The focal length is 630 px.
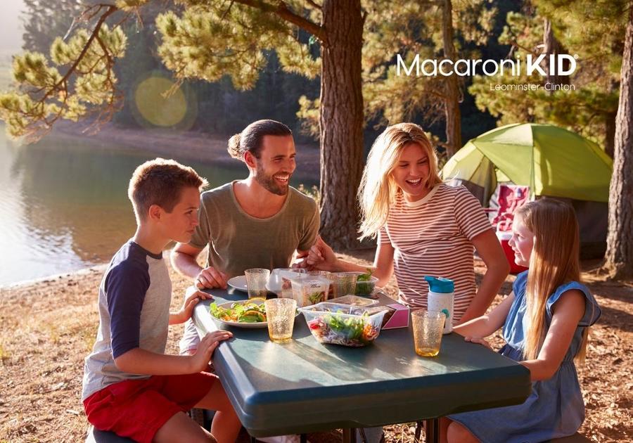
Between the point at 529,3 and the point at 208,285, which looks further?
the point at 529,3

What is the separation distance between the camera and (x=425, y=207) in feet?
8.43

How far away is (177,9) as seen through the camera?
8656 mm

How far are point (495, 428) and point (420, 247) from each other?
0.90 metres

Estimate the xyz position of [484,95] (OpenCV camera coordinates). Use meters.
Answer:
(2.81, -2.12, 10.53)

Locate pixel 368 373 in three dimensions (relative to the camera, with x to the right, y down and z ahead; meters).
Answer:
(0.12, 0.34, 1.43)

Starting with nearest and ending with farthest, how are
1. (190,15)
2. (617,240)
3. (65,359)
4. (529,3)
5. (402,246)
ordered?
(402,246) < (65,359) < (617,240) < (190,15) < (529,3)

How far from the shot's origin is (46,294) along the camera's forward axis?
7098 millimetres

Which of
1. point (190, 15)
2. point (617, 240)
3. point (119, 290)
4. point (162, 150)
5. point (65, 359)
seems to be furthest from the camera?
point (162, 150)

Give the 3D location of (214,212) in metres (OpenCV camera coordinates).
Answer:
(-0.43, -0.04, 2.67)

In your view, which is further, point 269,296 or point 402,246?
point 402,246

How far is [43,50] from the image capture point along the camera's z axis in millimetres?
41500

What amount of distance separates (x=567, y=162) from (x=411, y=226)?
509cm

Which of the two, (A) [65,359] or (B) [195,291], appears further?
(A) [65,359]

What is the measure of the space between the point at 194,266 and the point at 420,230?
3.12 ft

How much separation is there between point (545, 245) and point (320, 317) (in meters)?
0.75

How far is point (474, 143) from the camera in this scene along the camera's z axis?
7.41 meters

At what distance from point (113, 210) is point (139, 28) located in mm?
7981

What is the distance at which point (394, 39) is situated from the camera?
1180cm

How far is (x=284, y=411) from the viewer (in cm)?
130

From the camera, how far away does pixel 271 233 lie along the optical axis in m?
2.71

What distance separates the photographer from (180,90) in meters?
36.5

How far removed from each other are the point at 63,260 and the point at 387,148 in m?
8.47
